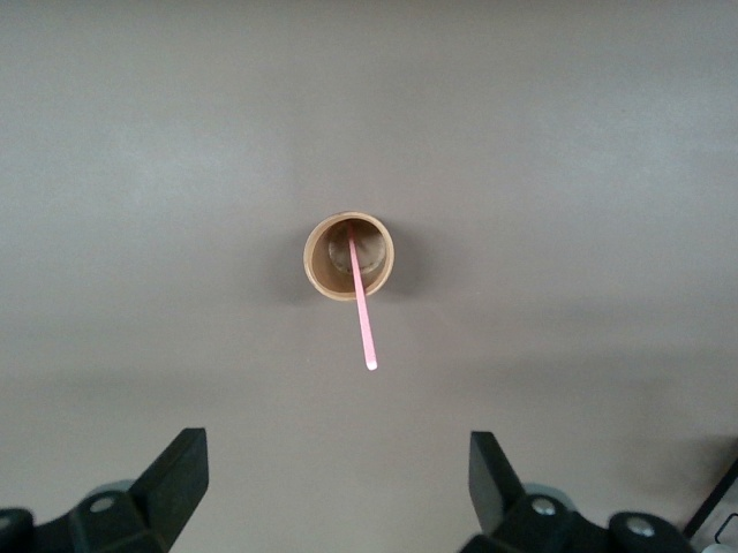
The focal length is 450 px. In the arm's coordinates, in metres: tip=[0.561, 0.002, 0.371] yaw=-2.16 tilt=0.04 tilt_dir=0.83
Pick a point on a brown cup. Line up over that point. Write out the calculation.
Brown cup: pixel (375, 256)
Where the gripper would land: (371, 294)
Gap right in the image ≈ 0.005 m
Gap up in the image ≈ 0.047 m
Image right, in the arm's axes = (cos(yaw), sin(yaw)) = (cos(-2.16), sin(-2.16)) = (-0.556, -0.831)
Image up, in the arm's axes = (-sin(yaw), cos(yaw)) = (0.831, -0.556)
Move = gap right × image right + gap up × image up = 0.005 × (-0.556, -0.831) + 0.047 × (0.831, -0.556) = (0.036, -0.030) m
New position = tip + move = (0.561, 0.002) + (0.036, -0.030) = (0.597, -0.028) m
Distance to move = √(0.036² + (-0.030)²) = 0.047 m
Lined up before moving (within 0.02 m)? 0.047 ≥ 0.02, so no
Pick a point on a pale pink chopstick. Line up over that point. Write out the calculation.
Pale pink chopstick: pixel (370, 354)
Where the gripper would land: (371, 294)
Gap right in the image ≈ 0.004 m
Gap up in the image ≈ -0.017 m
Image right, in the arm's axes = (cos(yaw), sin(yaw)) = (cos(-2.16), sin(-2.16)) = (-0.556, -0.831)
Image up, in the arm's axes = (-sin(yaw), cos(yaw)) = (0.831, -0.556)
Move = gap right × image right + gap up × image up = 0.004 × (-0.556, -0.831) + (-0.017) × (0.831, -0.556) = (-0.016, 0.006) m
New position = tip + move = (0.561, 0.002) + (-0.016, 0.006) = (0.545, 0.008) m
Distance to move = √((-0.016)² + 0.006²) = 0.017 m
Lined up before moving (within 0.02 m)? 0.017 < 0.02, so yes
